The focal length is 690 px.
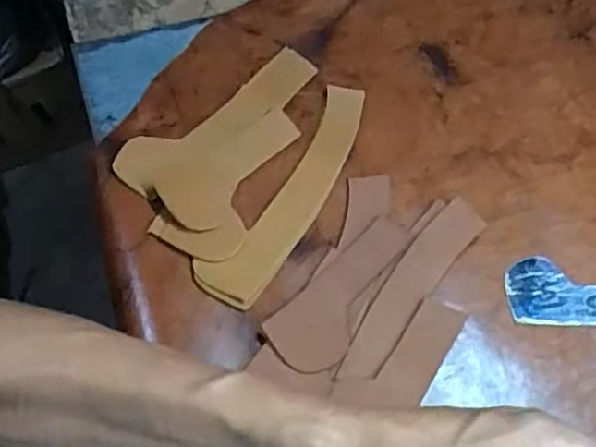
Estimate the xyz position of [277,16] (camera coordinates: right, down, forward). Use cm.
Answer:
(-1.9, -19.3, 63.6)

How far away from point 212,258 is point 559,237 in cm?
27.0

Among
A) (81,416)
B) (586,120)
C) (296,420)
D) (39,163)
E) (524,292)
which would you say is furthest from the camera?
(39,163)

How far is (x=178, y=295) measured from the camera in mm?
511

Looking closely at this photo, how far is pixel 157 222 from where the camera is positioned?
0.532 meters

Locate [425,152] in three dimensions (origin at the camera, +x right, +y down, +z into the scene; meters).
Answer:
(0.106, -0.059, 0.569)

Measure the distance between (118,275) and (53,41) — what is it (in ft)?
3.627

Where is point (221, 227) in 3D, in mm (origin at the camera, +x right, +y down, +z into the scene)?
(-60, 3, 532)

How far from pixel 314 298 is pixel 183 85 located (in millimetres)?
235

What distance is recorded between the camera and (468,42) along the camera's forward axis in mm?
620

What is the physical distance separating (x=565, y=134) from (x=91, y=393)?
0.442 metres

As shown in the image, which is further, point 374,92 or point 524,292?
point 374,92

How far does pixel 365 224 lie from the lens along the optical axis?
536 mm

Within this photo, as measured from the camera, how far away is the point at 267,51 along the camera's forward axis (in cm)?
62.4

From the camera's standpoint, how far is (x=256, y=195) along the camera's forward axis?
551 mm

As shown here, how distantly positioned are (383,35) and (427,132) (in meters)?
0.112

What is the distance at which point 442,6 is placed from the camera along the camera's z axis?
642mm

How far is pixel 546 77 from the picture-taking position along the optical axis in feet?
1.977

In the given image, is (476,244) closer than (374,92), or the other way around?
(476,244)

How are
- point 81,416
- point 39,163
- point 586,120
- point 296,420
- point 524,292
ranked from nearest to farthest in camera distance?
point 296,420 → point 81,416 → point 524,292 → point 586,120 → point 39,163

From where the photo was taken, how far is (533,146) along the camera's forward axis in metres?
0.568

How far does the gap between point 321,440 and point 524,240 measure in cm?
33.1

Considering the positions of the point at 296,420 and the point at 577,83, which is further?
the point at 577,83
